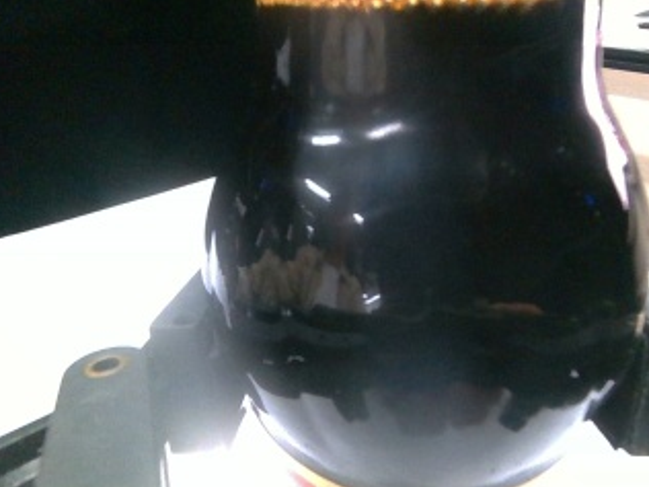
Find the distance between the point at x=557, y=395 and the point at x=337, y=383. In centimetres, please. 3.2 centimetres
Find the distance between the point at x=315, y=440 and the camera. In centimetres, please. 7.3 centimetres
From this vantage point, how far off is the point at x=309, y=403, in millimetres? 68 millimetres
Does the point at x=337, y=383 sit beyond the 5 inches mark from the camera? no
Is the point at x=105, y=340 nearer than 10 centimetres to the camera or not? no
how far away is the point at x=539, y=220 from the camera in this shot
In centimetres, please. 5.4 centimetres
